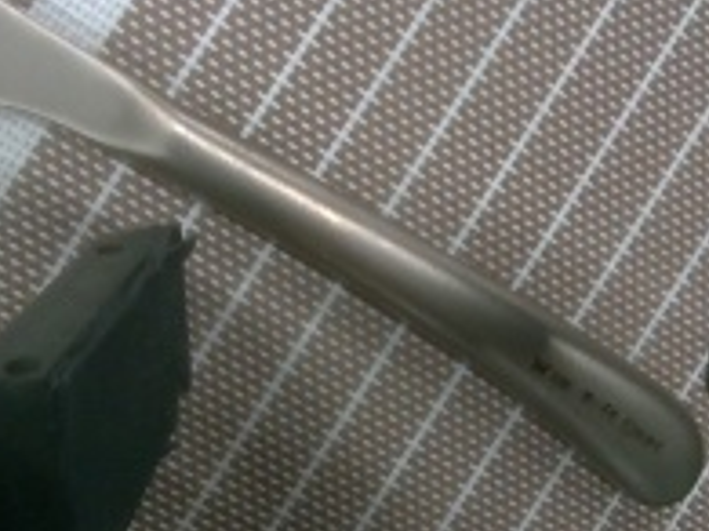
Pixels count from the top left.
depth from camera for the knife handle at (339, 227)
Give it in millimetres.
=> 126 millimetres
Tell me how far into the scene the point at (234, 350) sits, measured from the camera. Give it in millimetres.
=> 129 millimetres
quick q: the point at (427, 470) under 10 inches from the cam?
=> yep
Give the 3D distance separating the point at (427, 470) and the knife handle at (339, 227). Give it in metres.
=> 0.045 metres
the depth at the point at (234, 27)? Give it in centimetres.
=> 12.2 centimetres
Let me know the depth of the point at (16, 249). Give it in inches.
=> 4.8 inches
